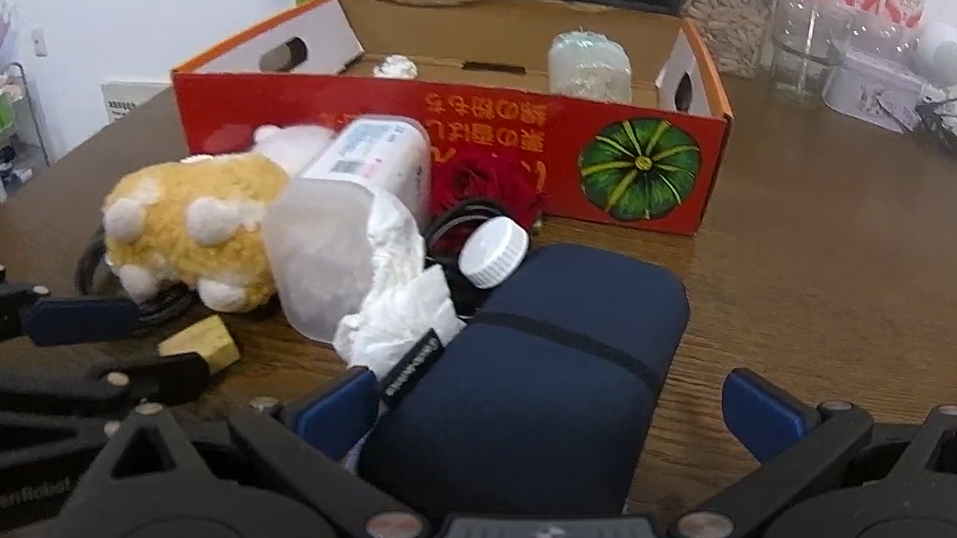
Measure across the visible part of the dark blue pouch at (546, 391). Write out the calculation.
Actual size ≈ 6.7 cm
Opposite edges: (439, 354), (649, 427)
Size in pixels = √((649 − 439)² + (427 − 354)²) = 222 px
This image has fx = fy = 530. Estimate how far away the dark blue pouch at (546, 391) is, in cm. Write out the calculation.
Depth = focal length × actual size / size in pixels = 530 × 6.7 / 222 = 16.0 cm
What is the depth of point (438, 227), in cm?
22.5
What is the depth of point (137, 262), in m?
0.175
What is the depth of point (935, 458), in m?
0.067
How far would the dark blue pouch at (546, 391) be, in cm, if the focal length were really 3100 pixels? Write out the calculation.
Depth = focal length × actual size / size in pixels = 3100 × 6.7 / 222 = 93.6 cm
